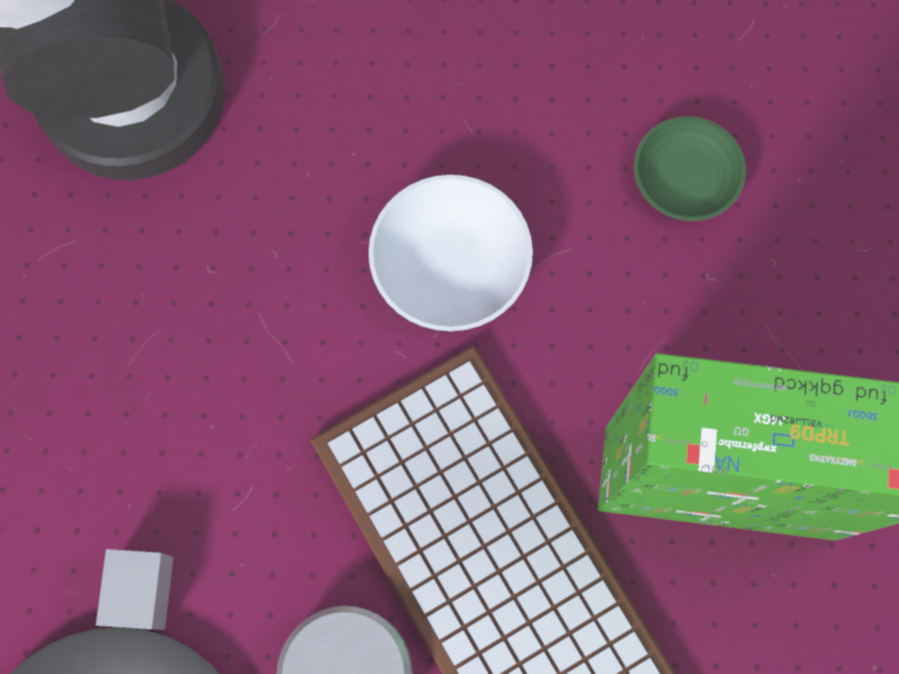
1. how far apart the block seen at [135, 590] and the keyboard seen at [481, 533]
I need it in inches. Round it.
9
2. Nearer to camera: the box seen at [755, 448], or the bowl seen at [450, 253]?
box
3. For this image, determine the depth of the keyboard seen at [481, 533]. I need it in inches. Round it.
32
4. From the camera, how far is the block seen at [135, 590] (inches)? Round it.
31
5. What's the camera depth reading for the surface at [428, 247] (inches)? Round it.
34
6. If you stretched a string from the bowl seen at [450, 253] straight to the surface at [799, 534], how long would it be (inches)? Round it.
12
